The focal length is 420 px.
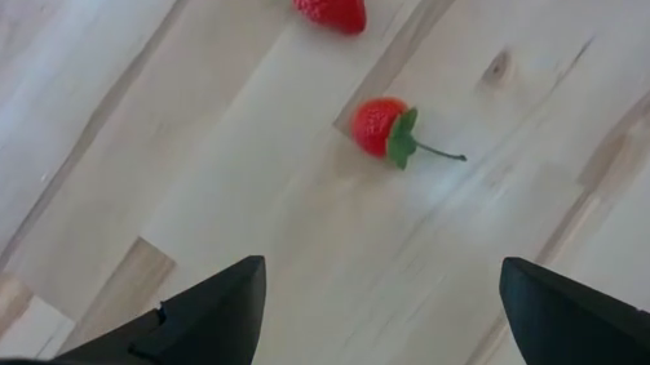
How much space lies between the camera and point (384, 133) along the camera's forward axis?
18.1cm

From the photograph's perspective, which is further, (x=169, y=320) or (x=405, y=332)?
(x=405, y=332)

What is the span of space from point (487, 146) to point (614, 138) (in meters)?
0.061

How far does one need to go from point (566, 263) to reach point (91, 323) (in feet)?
0.758

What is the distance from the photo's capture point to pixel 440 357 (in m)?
0.194

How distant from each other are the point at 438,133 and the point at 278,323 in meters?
0.118

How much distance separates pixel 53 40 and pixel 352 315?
0.193 meters

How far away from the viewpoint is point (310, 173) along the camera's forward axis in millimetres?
199

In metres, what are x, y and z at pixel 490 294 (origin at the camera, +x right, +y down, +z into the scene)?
(0.079, 0.054, 0.194)

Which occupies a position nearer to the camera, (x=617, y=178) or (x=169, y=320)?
(x=169, y=320)

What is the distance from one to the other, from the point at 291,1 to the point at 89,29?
0.097 m

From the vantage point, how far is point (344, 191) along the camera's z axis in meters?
0.198

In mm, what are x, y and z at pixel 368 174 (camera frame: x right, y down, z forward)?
(21, -3, 198)

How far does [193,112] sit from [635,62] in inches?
8.30

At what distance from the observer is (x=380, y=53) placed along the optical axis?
19.8cm

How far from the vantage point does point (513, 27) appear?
7.68 inches

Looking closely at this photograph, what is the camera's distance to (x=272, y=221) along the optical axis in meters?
0.200

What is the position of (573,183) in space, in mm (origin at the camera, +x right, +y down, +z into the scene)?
(118, 1, 192)

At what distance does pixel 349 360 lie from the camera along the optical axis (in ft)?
0.646

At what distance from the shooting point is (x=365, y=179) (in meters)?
0.198

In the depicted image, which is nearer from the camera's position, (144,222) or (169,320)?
(169,320)
